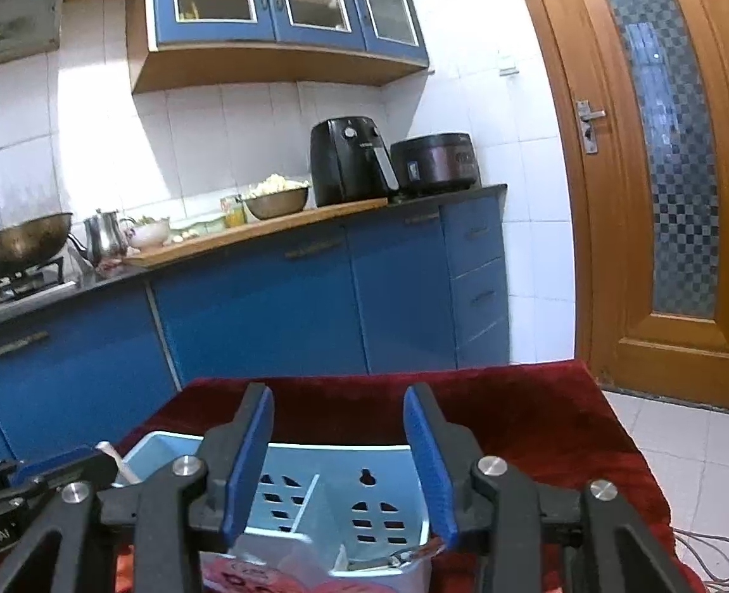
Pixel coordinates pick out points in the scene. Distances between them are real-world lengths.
As the crow flies, the spot at (548,165) to the spot at (239,86) is 1.126 meters.
The z-distance from the camera to the spot at (67,190) is 0.851 meters.
The direct distance between the spot at (299,407) and the spot at (67,190) works out to 0.975 meters.
The spot at (337,427) and the spot at (309,370) sit about 0.480 meters from each other.
From the viewpoint of this photo, the spot at (299,407) is 0.461 meters away.
From where the picture was taken, the spot at (309,370) is about 0.880 meters away.
The range from the camera to the spot at (337,427) is 0.410 meters.
